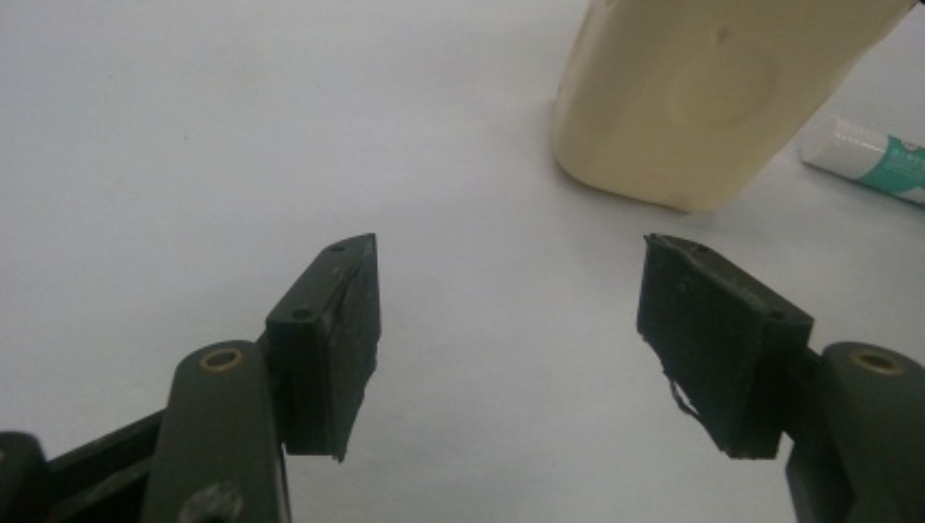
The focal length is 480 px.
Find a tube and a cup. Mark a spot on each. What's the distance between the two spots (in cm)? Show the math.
Tube: pixel (873, 164), depth ≈ 23.5 cm
Cup: pixel (701, 99), depth ≈ 16.0 cm
Gap across the image ≈ 12.5 cm
Depth gap = 23.5 − 16.0 = 7.5 cm
Distance = √(gap across the image² + depth gap²) = √(12.5² + 7.5²) = 14.6 cm
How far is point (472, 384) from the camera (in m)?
0.149
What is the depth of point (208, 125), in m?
0.194
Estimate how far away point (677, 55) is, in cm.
15.0
